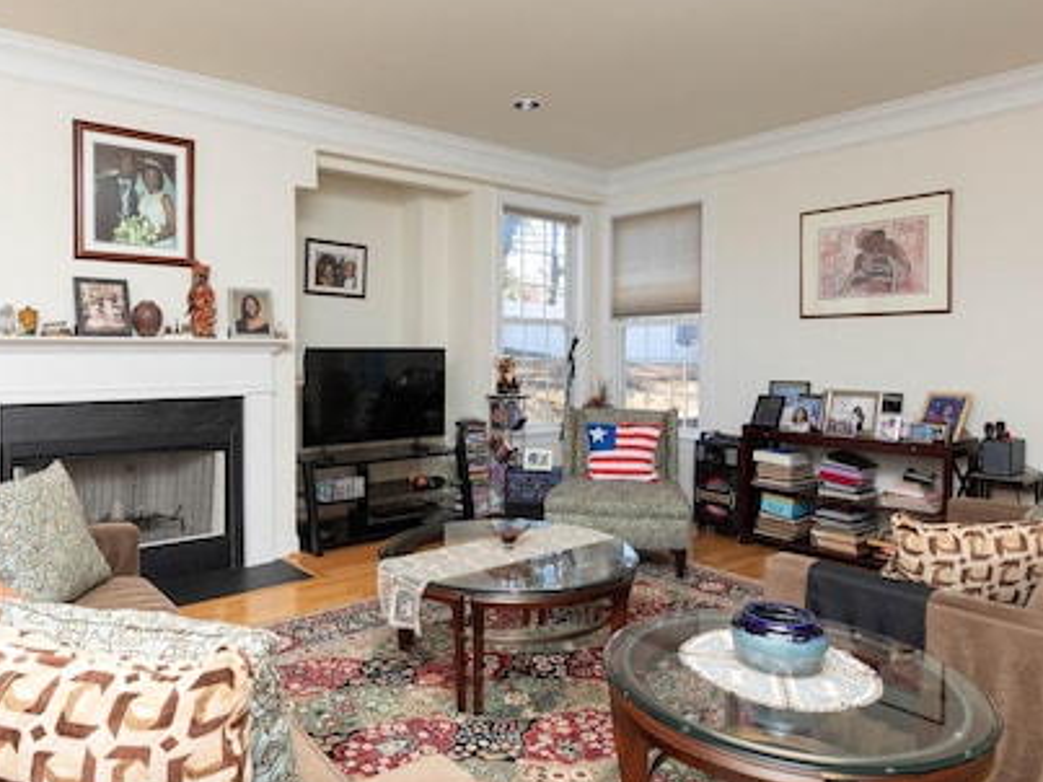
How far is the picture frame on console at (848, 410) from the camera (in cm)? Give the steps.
Edges: (824, 413), (879, 413)
Physical span ≈ 32.0 cm
Span in pixels = 879 − 824 = 55 px
Focal length ≈ 760 px
Depth = focal length × physical span / span in pixels = 760 × 32.0 / 55 = 442.2 cm
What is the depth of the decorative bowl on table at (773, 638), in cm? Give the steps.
Edges: (731, 638), (828, 638)
Physical span ≈ 20.0 cm
Span in pixels = 828 − 731 = 97 px
Depth = focal length × physical span / span in pixels = 760 × 20.0 / 97 = 156.7 cm
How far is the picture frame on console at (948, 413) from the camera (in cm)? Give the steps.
Edges: (961, 392), (946, 441)
Physical span ≈ 27.6 cm
Span in pixels = √((961 − 946)² + (441 − 392)²) = 51 px
Depth = focal length × physical span / span in pixels = 760 × 27.6 / 51 = 411.3 cm
